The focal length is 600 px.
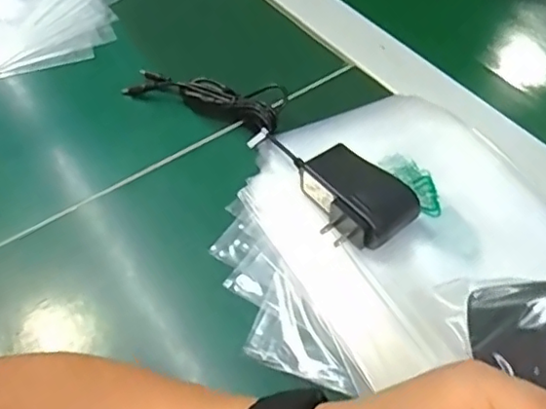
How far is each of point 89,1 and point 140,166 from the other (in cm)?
25.0

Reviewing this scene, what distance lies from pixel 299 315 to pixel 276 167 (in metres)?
0.121

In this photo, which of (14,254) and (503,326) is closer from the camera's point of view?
(503,326)

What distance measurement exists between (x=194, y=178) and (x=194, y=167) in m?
0.012

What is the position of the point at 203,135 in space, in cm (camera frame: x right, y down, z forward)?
(-5.7, -5.7, 48.9)

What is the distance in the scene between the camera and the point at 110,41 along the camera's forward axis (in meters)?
0.573

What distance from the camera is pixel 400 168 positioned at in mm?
430

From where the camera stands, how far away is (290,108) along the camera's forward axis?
1.590ft

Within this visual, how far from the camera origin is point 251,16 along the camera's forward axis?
2.687ft

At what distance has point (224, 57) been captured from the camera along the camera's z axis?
86.2 cm

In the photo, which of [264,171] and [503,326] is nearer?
[503,326]

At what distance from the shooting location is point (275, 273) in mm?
405

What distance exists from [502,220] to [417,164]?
2.71 inches

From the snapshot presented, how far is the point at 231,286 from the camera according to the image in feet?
1.313

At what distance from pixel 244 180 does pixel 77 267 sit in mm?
134

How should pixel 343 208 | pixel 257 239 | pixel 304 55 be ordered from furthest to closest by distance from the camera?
pixel 304 55 → pixel 257 239 → pixel 343 208

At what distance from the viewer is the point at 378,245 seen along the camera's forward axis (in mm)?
387

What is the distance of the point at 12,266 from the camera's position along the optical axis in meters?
0.425

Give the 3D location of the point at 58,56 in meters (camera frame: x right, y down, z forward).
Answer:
(-0.204, -0.141, 0.557)

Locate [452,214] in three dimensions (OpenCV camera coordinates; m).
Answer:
(0.118, 0.006, 0.406)

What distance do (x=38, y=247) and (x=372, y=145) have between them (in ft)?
0.831

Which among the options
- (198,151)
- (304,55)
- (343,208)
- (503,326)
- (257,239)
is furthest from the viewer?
(304,55)

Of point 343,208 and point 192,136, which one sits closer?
point 343,208
